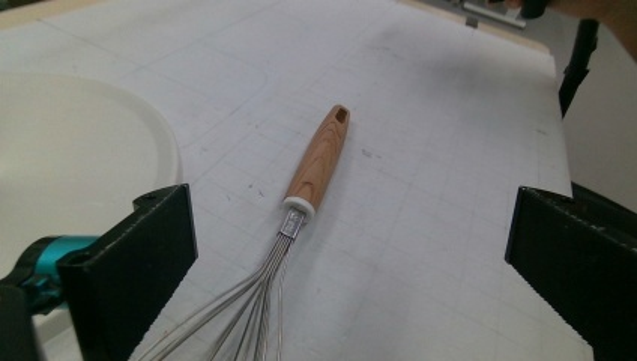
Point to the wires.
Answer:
(248,316)

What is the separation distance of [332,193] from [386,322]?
3.53 inches

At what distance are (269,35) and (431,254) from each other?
30.0 centimetres

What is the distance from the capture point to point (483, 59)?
0.436 meters

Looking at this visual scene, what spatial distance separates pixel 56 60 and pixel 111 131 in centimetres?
12.3

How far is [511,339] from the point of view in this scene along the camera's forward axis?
0.176m

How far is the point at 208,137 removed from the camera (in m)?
0.241

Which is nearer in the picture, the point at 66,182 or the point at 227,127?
the point at 66,182

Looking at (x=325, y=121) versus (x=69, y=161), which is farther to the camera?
(x=325, y=121)

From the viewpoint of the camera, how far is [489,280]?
19.9 cm

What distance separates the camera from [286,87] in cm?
30.5

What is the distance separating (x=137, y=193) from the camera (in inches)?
7.31

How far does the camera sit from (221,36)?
13.83 inches

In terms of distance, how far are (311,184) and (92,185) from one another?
0.411 ft

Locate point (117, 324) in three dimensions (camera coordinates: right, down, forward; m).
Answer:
(-0.038, 0.027, 0.061)

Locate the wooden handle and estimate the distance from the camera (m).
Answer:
[320, 158], 0.216 m

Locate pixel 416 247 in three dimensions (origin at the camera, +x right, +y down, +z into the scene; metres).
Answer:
(0.062, 0.042, 0.206)

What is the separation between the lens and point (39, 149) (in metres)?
0.195

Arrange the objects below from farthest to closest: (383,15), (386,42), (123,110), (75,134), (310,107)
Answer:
(383,15), (386,42), (310,107), (123,110), (75,134)
